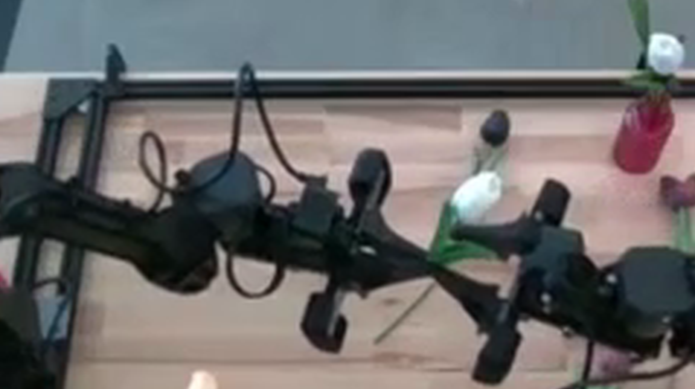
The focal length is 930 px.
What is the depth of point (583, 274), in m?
0.80
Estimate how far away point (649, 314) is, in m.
0.73
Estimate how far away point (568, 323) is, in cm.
79.8
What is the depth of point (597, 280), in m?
0.80
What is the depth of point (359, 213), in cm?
87.0
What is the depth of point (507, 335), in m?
0.76
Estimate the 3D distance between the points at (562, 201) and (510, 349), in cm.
15.1
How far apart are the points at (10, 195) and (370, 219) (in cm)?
30.0
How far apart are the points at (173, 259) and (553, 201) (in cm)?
34.7
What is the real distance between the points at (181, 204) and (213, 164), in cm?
4.4
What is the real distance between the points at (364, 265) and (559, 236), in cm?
18.1
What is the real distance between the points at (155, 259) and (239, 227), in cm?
8.9
